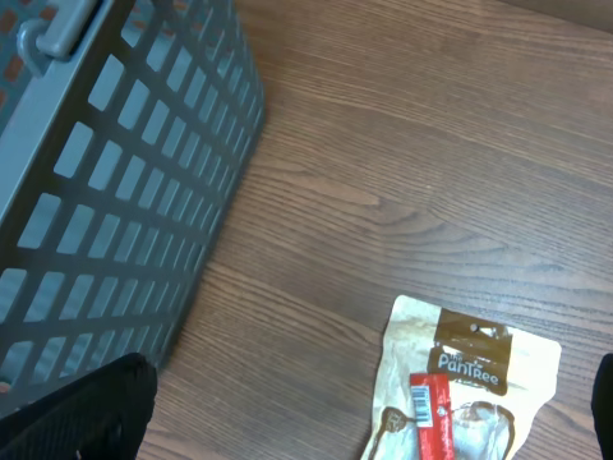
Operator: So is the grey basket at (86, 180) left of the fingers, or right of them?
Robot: left
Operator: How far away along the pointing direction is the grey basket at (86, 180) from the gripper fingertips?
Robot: 12.0 cm
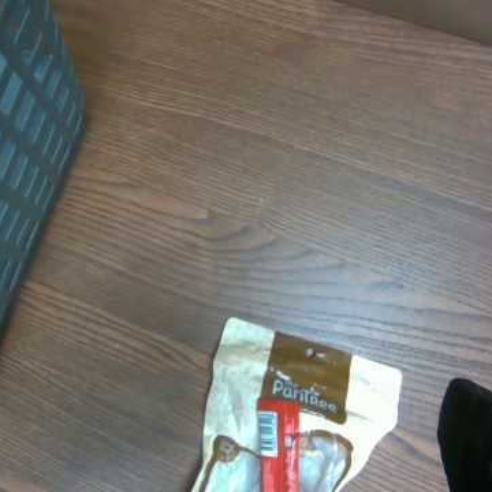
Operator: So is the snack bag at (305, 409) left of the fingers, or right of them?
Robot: right
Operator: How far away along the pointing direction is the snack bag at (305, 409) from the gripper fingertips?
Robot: 19.1 cm
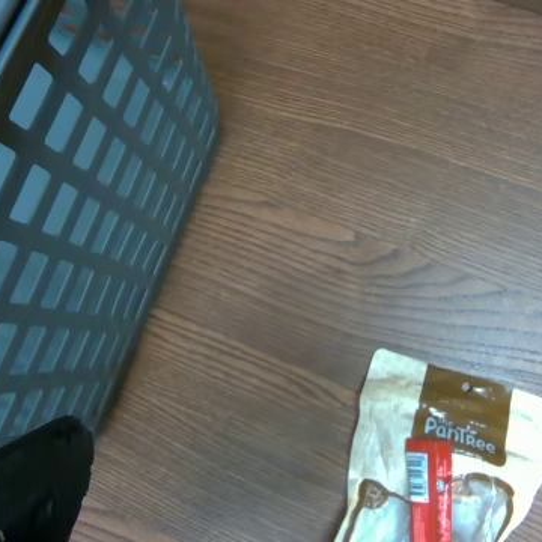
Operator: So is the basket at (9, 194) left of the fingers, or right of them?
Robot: left
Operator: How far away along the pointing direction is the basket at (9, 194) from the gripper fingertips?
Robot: 11.9 cm
